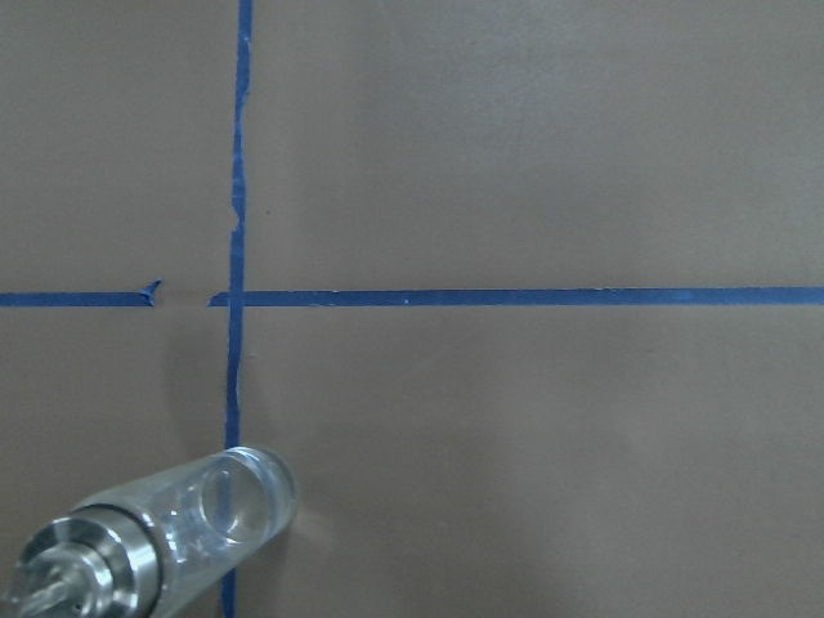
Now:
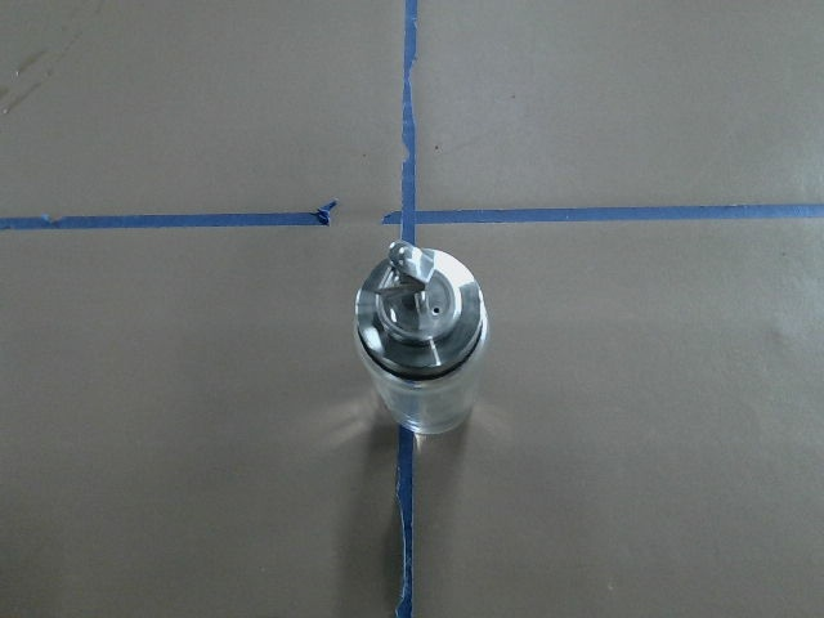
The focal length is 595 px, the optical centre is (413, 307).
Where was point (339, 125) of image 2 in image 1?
[163, 184]
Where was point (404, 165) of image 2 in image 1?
[233, 235]
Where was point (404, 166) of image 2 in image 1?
[233, 236]
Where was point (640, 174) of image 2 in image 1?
[496, 247]
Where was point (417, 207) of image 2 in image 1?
[246, 287]
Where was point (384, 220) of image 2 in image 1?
[210, 302]
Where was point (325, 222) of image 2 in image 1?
[149, 303]
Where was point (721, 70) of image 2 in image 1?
[613, 101]
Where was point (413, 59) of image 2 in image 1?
[246, 95]
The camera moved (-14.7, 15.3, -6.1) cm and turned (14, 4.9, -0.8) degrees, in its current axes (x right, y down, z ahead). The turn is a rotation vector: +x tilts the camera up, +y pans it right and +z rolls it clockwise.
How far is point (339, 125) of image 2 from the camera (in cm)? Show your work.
In image 1: (163, 184)
Lens distortion: small
Corrected for the turn = (163, 184) rotated by (-14, -4.9, 0.8) degrees = (108, 325)
Disparity in x = 108 − 339 = -231 px
Pixels from centre = 108 − 413 = -305 px
Depth = (focal length × move right − pixels from centre × move ahead) ÷ disparity = (595 × (-14.7) − (-305) × (-6.1)) ÷ (-231) = (-8746.5 − 1860.5) ÷ (-231) = -10607 ÷ (-231) = 45.9 cm
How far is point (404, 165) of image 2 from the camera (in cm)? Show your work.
In image 1: (233, 235)
Lens distortion: small
Corrected for the turn = (233, 235) rotated by (-14, -4.9, 0.8) degrees = (176, 378)
Disparity in x = 176 − 404 = -228 px
Pixels from centre = 176 − 413 = -237 px
Depth = (focal length × move right − pixels from centre × move ahead) ÷ disparity = (595 × (-14.7) − (-237) × (-6.1)) ÷ (-228) = (-8746.5 − 1445.7) ÷ (-228) = -10192.2 ÷ (-228) = 44.7 cm
